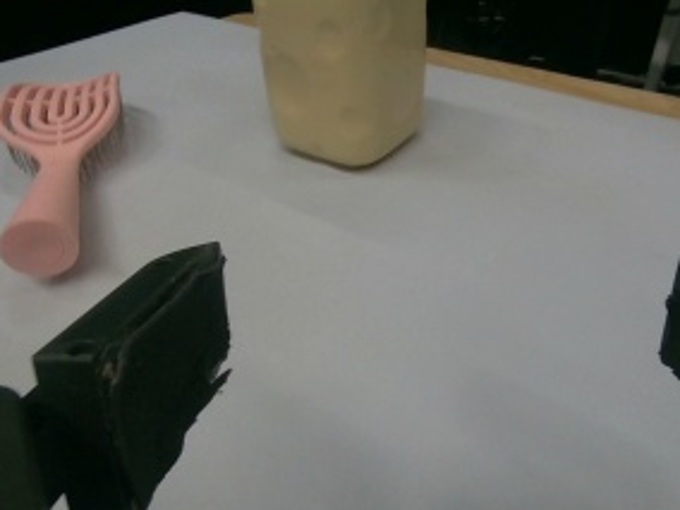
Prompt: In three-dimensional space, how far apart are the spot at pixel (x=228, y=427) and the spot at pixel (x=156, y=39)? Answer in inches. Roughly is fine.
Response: 20 inches

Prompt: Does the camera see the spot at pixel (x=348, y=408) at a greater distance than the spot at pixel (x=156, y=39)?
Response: no

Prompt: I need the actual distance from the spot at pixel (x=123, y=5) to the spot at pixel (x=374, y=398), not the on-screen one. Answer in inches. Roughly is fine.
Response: 51 inches

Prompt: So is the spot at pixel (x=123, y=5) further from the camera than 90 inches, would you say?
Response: no

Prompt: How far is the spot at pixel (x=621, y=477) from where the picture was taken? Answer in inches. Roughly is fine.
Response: 6 inches

